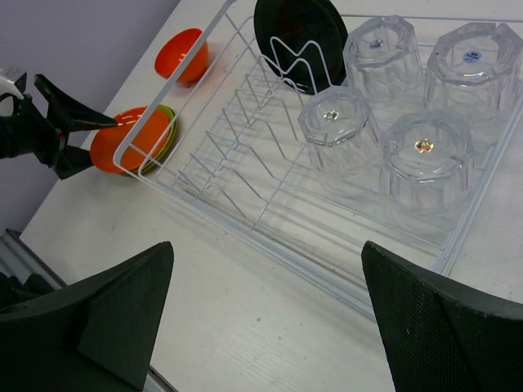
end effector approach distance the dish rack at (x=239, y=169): 0.25 metres
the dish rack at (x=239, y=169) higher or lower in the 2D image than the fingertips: higher
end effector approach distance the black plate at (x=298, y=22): 0.33 metres
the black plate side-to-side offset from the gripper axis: 0.04 metres to the right
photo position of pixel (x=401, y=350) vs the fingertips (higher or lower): lower
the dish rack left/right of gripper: left
